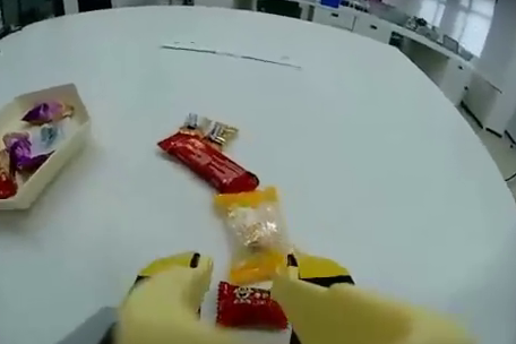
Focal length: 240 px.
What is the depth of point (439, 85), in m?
1.883
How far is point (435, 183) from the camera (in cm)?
22.2
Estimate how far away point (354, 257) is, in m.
0.156
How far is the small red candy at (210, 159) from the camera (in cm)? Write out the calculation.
True size ≈ 2.8 cm
Edge pixels: (200, 175), (218, 150)
Apparent size = √((218 - 200)² + (175 - 150)²) = 31 px
Distance = focal length × true size / apparent size = 240 × 2.8 / 31 = 21.7 cm
